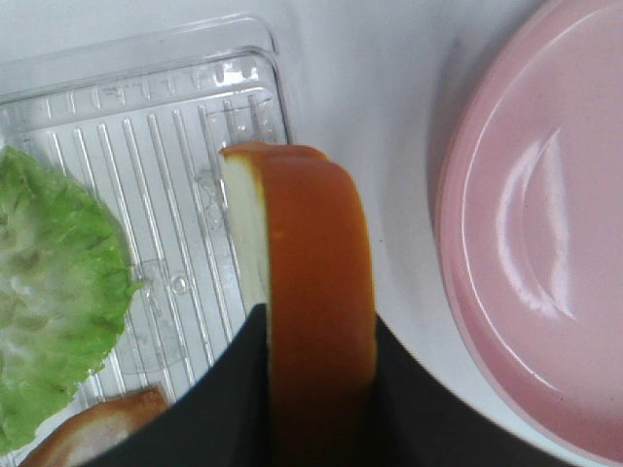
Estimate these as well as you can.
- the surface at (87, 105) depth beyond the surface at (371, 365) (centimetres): 12
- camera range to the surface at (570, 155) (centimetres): 20
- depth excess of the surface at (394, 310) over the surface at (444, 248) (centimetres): 3
